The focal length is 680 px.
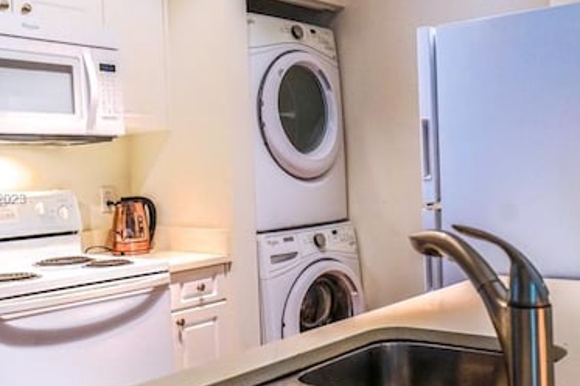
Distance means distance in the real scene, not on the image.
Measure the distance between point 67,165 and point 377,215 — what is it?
61.0 inches

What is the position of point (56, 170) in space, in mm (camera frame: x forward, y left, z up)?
(3162, 1064, 103)

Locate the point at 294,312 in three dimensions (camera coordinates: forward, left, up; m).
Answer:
(3.16, -0.02, -0.55)

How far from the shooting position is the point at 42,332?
224 centimetres

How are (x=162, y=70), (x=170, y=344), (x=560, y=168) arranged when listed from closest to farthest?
1. (x=560, y=168)
2. (x=170, y=344)
3. (x=162, y=70)

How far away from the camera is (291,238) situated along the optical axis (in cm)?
320

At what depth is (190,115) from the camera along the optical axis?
316cm

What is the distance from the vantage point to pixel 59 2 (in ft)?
9.09

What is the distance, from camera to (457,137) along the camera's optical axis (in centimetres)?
222

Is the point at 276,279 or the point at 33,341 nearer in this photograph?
the point at 33,341

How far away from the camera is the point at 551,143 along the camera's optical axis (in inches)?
80.2

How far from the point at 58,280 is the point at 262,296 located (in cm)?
103

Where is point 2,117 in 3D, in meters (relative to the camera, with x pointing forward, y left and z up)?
(2.53, 1.04, 0.27)

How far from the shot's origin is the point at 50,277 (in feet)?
7.58

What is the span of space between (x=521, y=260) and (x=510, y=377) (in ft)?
0.51

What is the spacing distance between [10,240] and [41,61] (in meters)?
0.77

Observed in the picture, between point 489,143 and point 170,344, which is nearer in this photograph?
point 489,143

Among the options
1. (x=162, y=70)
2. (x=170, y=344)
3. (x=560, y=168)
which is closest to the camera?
(x=560, y=168)

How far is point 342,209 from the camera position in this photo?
363cm

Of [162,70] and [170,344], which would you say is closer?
[170,344]

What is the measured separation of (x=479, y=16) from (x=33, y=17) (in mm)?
1939

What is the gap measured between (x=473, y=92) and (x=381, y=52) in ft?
4.55

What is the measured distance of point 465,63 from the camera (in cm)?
219
